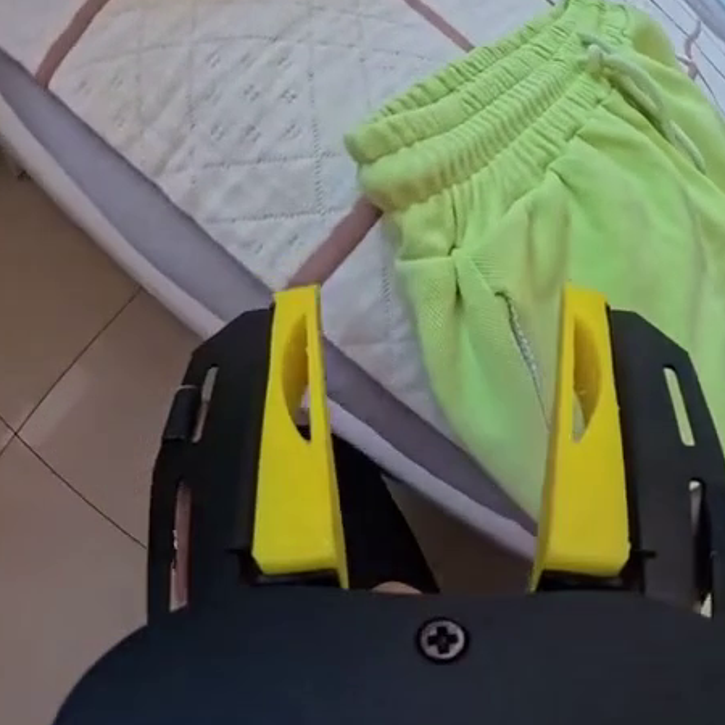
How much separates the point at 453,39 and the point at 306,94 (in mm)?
106

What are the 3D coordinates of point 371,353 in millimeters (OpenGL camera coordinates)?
(4, 4, -214)

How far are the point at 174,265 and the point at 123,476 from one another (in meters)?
0.534

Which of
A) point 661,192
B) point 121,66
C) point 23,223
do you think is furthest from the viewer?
point 23,223

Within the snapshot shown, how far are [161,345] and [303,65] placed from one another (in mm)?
596

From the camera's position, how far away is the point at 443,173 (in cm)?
17.8

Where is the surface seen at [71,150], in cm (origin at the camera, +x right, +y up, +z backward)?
(-16.2, 10.6, -20.0)

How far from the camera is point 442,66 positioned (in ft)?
0.677

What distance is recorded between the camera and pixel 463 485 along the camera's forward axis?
0.855 ft

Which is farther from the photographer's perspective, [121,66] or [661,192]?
[661,192]

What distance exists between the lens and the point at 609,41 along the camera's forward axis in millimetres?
251

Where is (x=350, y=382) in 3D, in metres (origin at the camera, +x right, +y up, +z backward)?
(-0.006, -0.010, -0.228)

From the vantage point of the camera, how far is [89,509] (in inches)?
23.61

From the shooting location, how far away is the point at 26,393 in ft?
1.975

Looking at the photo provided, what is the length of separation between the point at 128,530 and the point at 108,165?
1.927 feet

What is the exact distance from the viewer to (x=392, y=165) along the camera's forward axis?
6.84 inches

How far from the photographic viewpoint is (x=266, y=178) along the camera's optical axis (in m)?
0.189

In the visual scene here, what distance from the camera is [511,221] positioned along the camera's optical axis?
180 millimetres

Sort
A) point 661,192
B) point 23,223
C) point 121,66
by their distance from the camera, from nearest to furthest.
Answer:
point 121,66 < point 661,192 < point 23,223

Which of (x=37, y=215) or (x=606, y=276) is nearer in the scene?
(x=606, y=276)

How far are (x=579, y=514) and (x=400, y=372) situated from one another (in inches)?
5.97

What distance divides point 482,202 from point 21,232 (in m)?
0.795

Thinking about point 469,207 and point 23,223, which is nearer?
point 469,207
